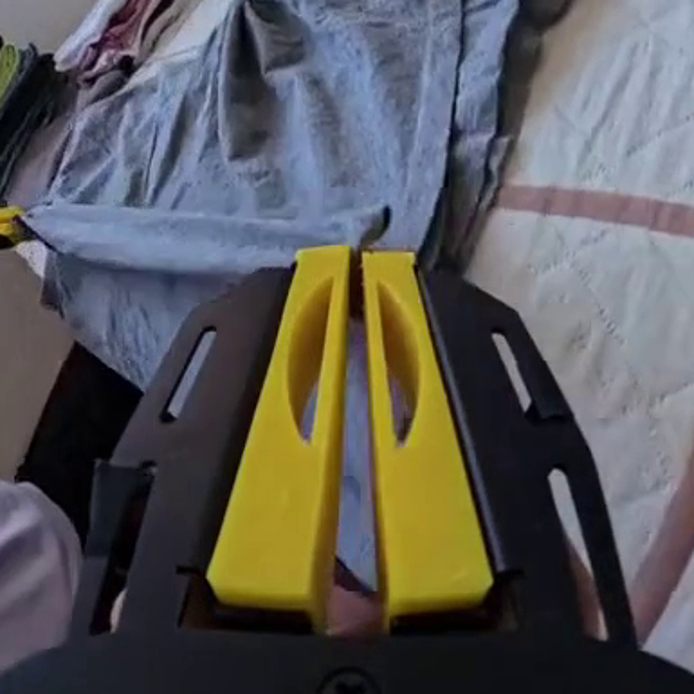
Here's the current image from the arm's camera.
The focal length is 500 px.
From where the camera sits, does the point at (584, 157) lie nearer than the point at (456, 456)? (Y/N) N
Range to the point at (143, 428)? 8.0 cm
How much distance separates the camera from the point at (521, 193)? 18.5 cm
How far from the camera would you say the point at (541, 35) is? 20.6 cm
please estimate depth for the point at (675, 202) 14.4 cm
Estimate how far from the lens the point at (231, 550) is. 6.6 cm
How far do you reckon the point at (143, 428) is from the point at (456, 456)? 5.1 cm
